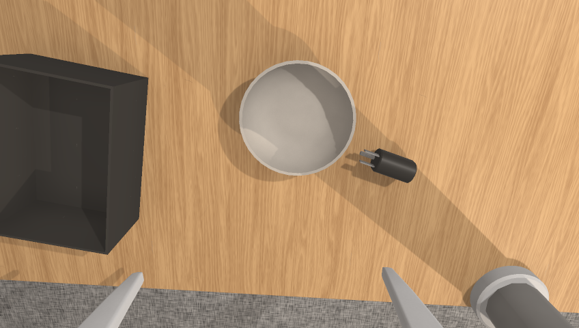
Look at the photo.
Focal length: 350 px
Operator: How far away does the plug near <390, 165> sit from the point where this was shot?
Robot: about 0.371 metres
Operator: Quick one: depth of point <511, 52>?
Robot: about 0.361 metres
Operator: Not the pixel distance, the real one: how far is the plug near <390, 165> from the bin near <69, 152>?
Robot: about 0.359 metres
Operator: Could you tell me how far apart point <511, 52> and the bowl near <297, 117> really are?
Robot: about 0.230 metres
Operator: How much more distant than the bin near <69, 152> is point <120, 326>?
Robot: about 0.986 metres
